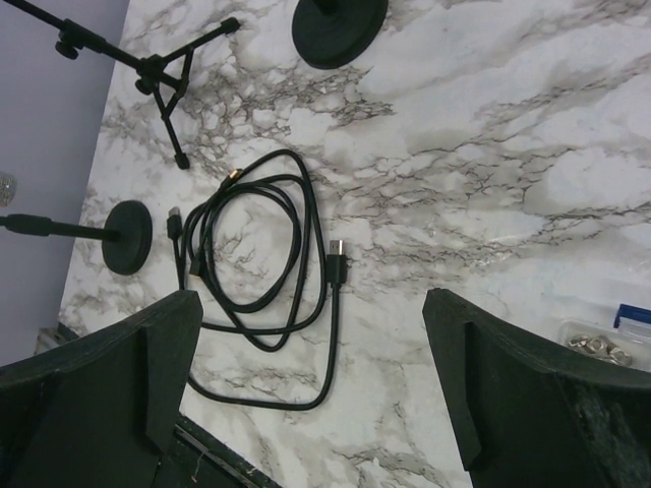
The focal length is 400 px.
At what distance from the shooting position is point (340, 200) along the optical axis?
1.278ft

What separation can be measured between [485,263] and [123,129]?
1.931 feet

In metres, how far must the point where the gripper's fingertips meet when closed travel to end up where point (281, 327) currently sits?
0.273

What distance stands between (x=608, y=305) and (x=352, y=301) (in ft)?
0.645

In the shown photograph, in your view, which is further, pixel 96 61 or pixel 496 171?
pixel 96 61

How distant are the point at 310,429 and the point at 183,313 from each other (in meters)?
0.294

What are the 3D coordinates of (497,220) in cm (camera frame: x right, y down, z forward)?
(13.1, -2.0, 30.8)

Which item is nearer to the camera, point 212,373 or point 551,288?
point 551,288

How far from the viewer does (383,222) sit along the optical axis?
1.186ft

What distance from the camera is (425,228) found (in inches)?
13.35

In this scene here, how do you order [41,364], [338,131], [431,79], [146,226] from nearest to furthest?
1. [41,364]
2. [431,79]
3. [338,131]
4. [146,226]

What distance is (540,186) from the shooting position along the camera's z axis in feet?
0.964

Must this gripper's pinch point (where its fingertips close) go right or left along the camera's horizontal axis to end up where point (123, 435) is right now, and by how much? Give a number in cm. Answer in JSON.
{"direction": "left", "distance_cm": 4.2}

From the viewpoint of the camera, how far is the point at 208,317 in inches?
18.62

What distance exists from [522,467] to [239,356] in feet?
1.293

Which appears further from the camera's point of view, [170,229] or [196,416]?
[170,229]

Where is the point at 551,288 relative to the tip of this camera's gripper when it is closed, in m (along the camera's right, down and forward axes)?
(0.165, 0.010, 0.133)

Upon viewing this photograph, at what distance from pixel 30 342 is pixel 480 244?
78.0cm

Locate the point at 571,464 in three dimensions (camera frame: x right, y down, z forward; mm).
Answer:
(40, 35, 64)

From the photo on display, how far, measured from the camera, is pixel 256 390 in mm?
421

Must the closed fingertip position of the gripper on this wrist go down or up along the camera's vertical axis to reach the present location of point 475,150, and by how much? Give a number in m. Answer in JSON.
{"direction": "up", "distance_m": 0.097}

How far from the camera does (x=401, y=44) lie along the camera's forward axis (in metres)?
0.372

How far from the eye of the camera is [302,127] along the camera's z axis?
0.427 m

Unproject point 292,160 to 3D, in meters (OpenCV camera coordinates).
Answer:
(-0.038, -0.092, 0.429)

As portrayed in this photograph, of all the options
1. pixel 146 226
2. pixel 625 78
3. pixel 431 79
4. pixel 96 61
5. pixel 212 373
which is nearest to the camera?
pixel 625 78

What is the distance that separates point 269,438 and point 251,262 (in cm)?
18.4

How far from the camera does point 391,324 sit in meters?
0.347
